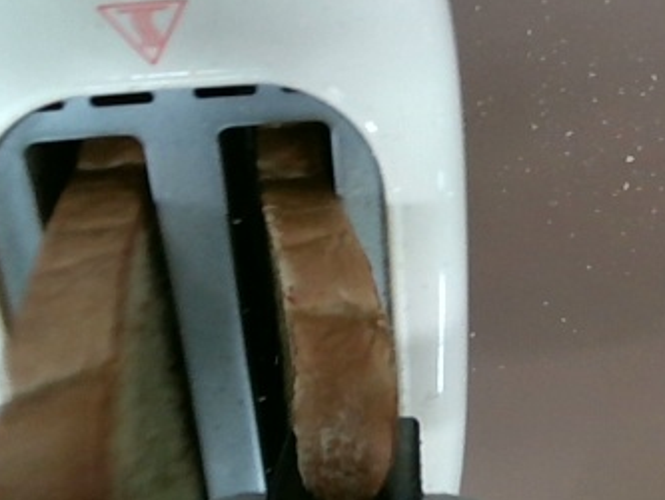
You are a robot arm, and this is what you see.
- Looking at this photo, what's the depth of the surface at (218, 193)? Reply in plain English.
- About 178 mm.
- Depth estimate for the surface at (336, 309), please. Reply in plain English.
- The camera is 144 mm from the surface at (336, 309).
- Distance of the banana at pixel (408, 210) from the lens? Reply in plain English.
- I can't tell, because I don't see any banana.
- Less than 70 mm between the lens and the slice at pixel (332, 343)? Reply YES or NO.
- NO
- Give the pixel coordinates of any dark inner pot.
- I can't tell, because I don't see any dark inner pot.
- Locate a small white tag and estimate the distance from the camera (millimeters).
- I'd need a view that shows the small white tag, and this one doesn't.
